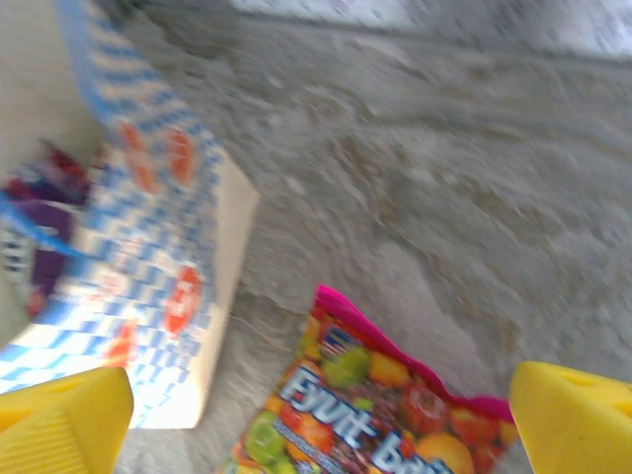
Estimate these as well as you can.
For the fingers to line up with the pink packet near (365, 415), the hand should shift 40 millimetres to the right.
For the fingers to point right at the pink packet near (365, 415), the wrist-cam view says move down.
The forward distance from the fingertips along the approach axis to the pink packet near (365, 415) is 159 millimetres.
